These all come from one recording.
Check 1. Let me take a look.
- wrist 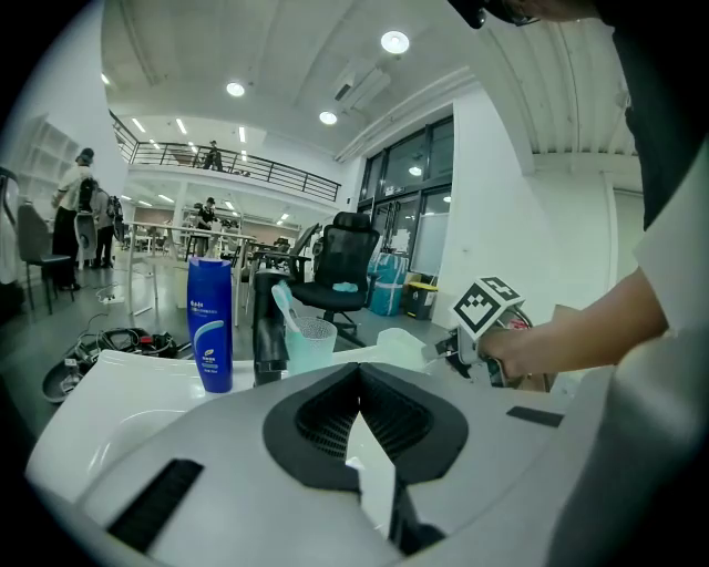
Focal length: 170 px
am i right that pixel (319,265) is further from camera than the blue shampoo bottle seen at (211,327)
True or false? true
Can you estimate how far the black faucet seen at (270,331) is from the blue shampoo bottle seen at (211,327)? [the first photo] 0.08m
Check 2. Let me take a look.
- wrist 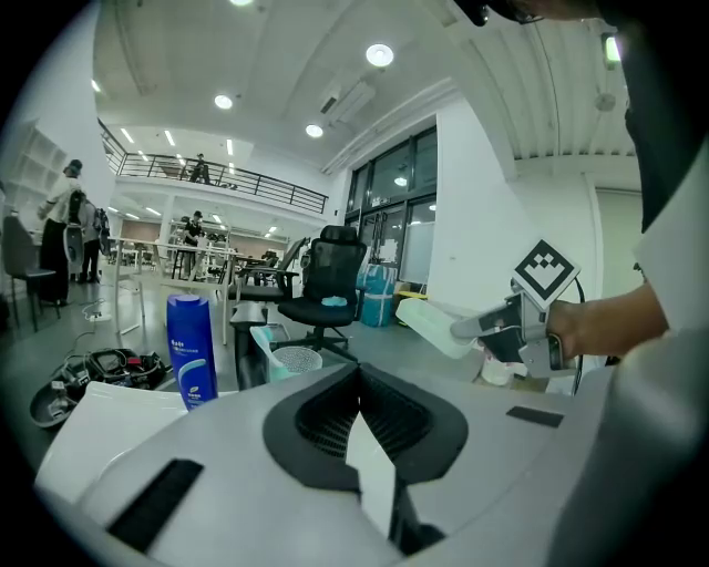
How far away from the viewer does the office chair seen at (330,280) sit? 1.39m
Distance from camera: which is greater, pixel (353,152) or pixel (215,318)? pixel (353,152)
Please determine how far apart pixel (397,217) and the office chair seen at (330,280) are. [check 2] 2.86m
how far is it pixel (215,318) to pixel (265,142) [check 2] 5.63m
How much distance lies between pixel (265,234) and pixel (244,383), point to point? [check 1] 6.74m
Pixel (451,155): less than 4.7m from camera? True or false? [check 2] true
